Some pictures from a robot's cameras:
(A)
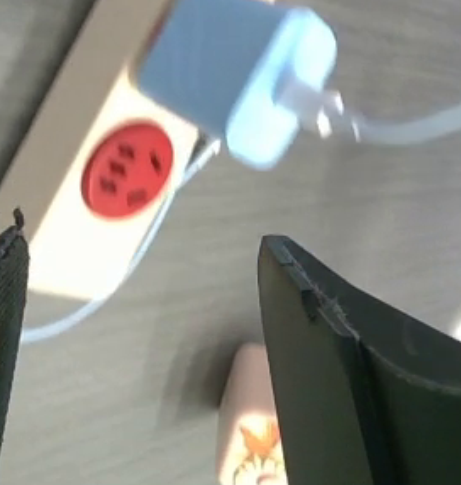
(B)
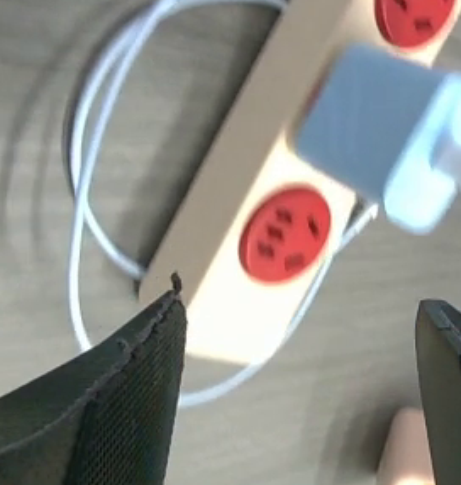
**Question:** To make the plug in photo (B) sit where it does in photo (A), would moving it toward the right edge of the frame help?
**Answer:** no

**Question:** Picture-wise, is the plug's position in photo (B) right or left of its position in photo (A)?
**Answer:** right

